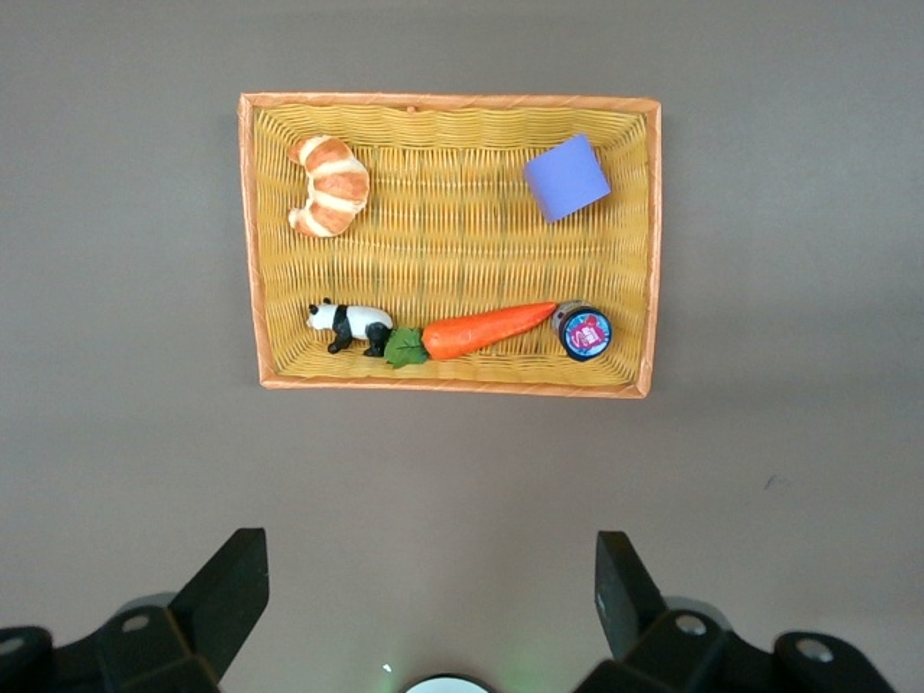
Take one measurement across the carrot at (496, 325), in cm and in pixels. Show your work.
Real size ≈ 13.9 cm
Opposite edges: (423, 344), (552, 312)
Size in pixels = √((552 − 423)² + (344 − 312)²) = 133 px
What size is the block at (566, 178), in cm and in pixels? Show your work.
Real size ≈ 6.6 cm
Opposite edges: (534, 194), (599, 162)
Size in pixels = √((599 − 534)² + (194 − 162)²) = 72 px
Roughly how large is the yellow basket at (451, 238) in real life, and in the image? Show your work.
Real size ≈ 40.0 cm
Opposite edges: (247, 242), (659, 246)
Size in pixels = √((659 − 247)² + (246 − 242)²) = 412 px
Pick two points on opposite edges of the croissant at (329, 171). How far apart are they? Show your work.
Real size ≈ 9.5 cm
Opposite edges: (329, 137), (329, 236)
Size in pixels = 236 − 137 = 99 px
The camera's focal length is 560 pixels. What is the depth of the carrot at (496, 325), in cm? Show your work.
Distance = focal length × real size ÷ size in pixels = 560 × 13.9 ÷ 133 = 58.5 cm
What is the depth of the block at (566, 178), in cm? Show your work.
Distance = focal length × real size ÷ size in pixels = 560 × 6.6 ÷ 72 = 51.3 cm
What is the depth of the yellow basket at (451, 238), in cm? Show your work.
Distance = focal length × real size ÷ size in pixels = 560 × 40.0 ÷ 412 = 54.4 cm
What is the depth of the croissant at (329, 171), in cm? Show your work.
Distance = focal length × real size ÷ size in pixels = 560 × 9.5 ÷ 99 = 53.7 cm
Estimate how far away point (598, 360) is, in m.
0.592
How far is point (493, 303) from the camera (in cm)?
60.8
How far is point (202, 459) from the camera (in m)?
0.654
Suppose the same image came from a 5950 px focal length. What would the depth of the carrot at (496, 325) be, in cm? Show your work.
Distance = focal length × real size ÷ size in pixels = 5950 × 13.9 ÷ 133 = 621.8 cm
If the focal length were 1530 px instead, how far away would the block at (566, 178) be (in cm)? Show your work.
Distance = focal length × real size ÷ size in pixels = 1530 × 6.6 ÷ 72 = 140.2 cm
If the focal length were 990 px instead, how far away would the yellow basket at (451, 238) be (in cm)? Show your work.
Distance = focal length × real size ÷ size in pixels = 990 × 40.0 ÷ 412 = 96.1 cm
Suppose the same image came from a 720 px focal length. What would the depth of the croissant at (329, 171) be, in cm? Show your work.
Distance = focal length × real size ÷ size in pixels = 720 × 9.5 ÷ 99 = 69.1 cm
